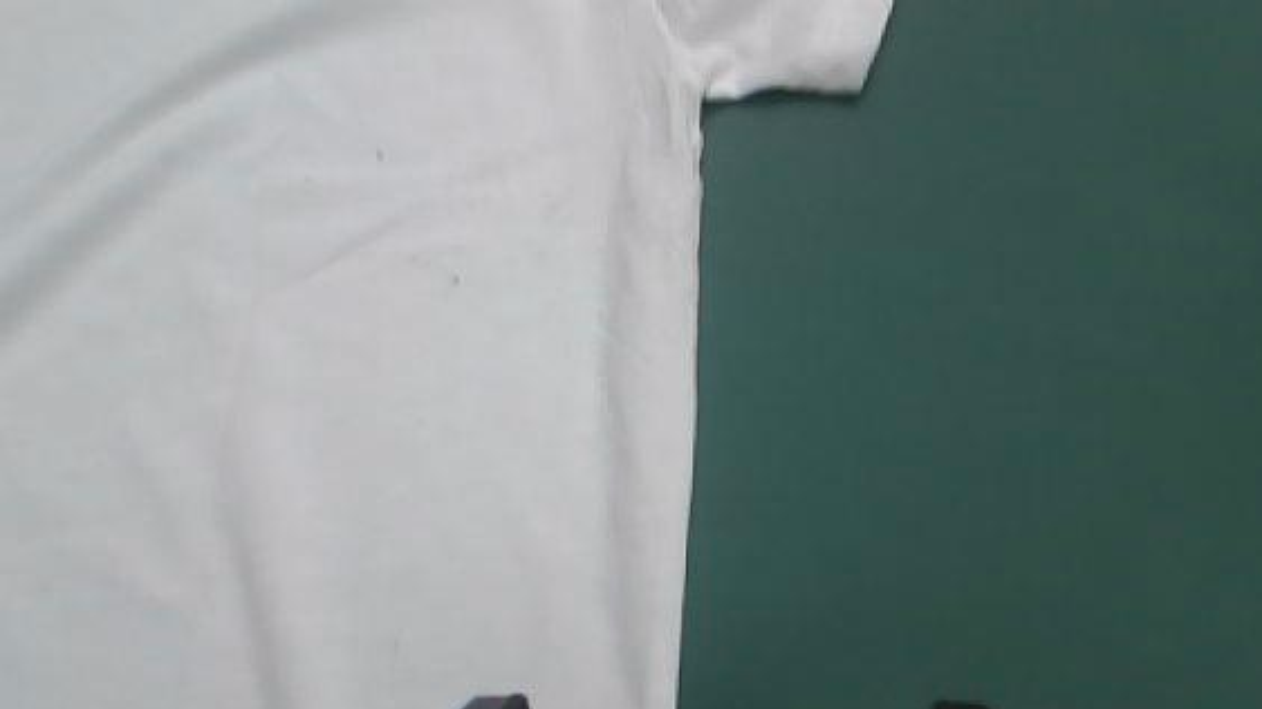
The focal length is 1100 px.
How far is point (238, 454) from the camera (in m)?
0.363
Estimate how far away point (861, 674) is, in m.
0.358
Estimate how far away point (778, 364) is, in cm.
37.9
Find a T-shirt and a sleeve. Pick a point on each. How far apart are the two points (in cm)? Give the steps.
T-shirt: pixel (350, 259), depth ≈ 37.9 cm
Sleeve: pixel (745, 45), depth ≈ 40.3 cm
Difference across the image ≈ 15.8 cm
Depth difference = 40.3 - 37.9 = 2.4 cm
Distance = sqrt(difference across the image^2 + depth difference^2) = sqrt(15.8^2 + 2.4^2) = 16.0 cm
